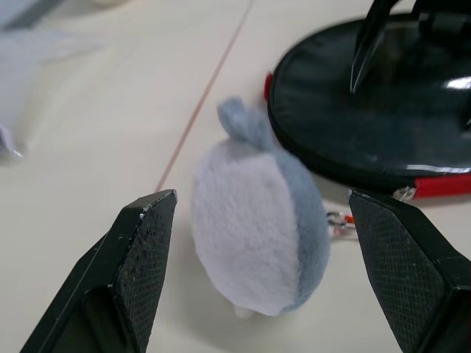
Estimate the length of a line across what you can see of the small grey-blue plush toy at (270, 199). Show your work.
True span ~ 5.7 cm
Edges: (192, 228), (315, 184)
Span in pixels = sqrt((315 - 192)**2 + (228 - 184)**2) = 131 px
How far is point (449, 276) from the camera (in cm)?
5.6
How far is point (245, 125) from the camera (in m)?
0.126
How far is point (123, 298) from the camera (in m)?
0.059
